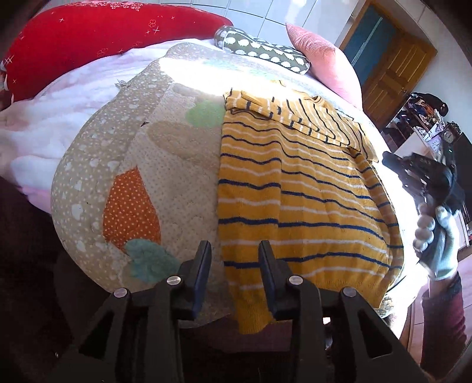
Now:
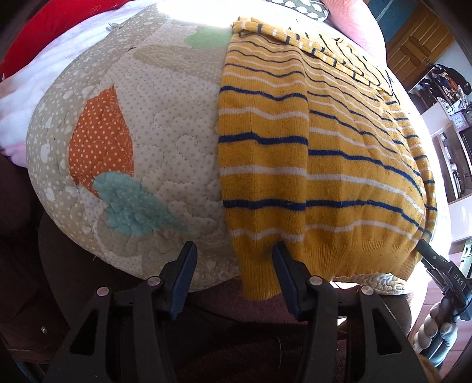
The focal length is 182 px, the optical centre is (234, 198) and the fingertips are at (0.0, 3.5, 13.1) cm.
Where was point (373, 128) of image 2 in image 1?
[336, 193]
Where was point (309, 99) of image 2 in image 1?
[283, 182]
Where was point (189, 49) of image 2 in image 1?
[190, 127]
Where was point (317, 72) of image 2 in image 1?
[293, 146]
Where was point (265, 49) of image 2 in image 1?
[252, 129]
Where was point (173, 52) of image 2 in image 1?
[178, 133]
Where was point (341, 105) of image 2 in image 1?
[310, 178]
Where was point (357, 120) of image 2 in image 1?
[323, 189]
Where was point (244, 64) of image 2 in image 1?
[236, 151]
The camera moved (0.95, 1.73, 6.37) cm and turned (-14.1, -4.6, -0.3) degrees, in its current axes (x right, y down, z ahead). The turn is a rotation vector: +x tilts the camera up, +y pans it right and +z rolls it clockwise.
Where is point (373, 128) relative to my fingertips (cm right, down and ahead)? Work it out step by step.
Same point in image 1: (336, 193)
Lens distortion: too large to triangulate
Depth by eye ~ 15.6 cm
Right of the camera ~ 16.3 cm
Down from the camera ~ -8.3 cm
Offset = (right, down, depth) - fingertips = (16.3, -8.3, 15.6) - (0.0, 3.5, 13.1) = (16.3, -11.8, 2.5) cm
Between the fingers? no
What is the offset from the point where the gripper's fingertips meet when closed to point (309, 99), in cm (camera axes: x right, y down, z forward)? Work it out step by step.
Same point in image 1: (283, 182)
Lens distortion: too large to triangulate
Depth by eye ~ 14.1 cm
Right of the camera ~ 6.9 cm
Down from the camera ~ -9.3 cm
Offset = (right, down, depth) - fingertips = (6.9, -9.3, 14.1) - (0.0, 3.5, 13.1) = (6.9, -12.8, 1.0) cm
Between the fingers? no
